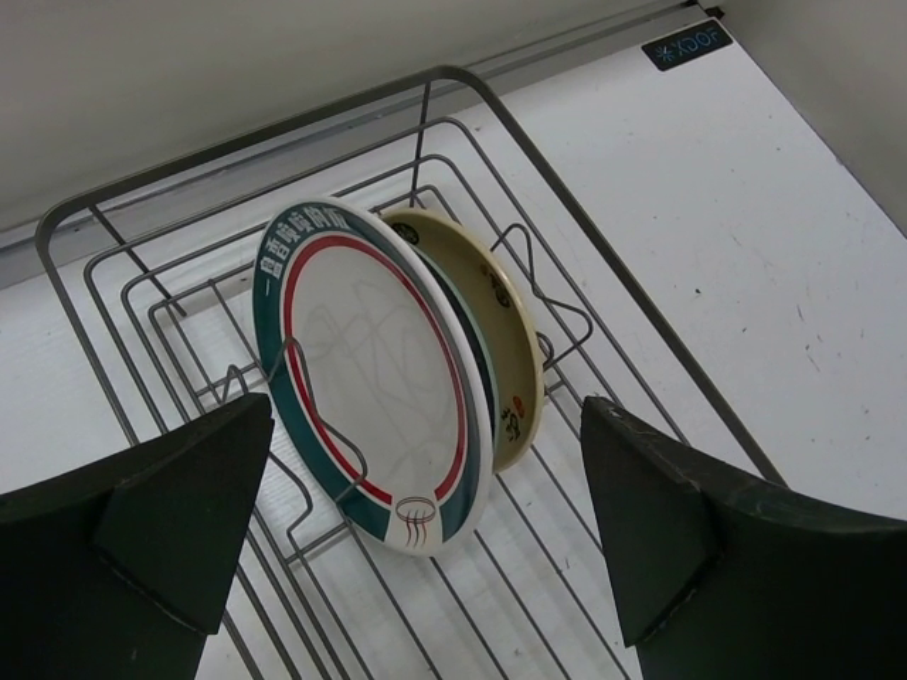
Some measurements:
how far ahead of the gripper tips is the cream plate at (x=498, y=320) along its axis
Roughly 3.7 inches.

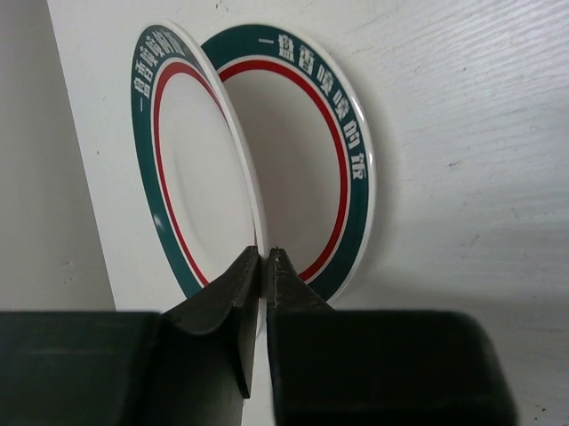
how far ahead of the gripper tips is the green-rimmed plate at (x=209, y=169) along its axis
Roughly 3.1 inches.

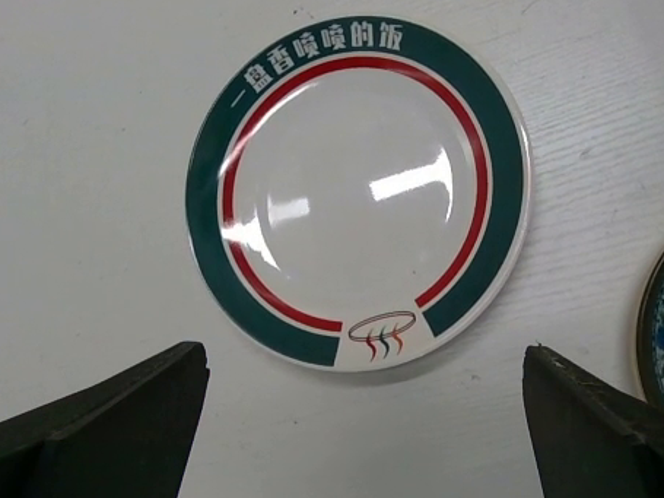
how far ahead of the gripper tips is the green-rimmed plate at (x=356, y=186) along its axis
Roughly 5.9 inches.

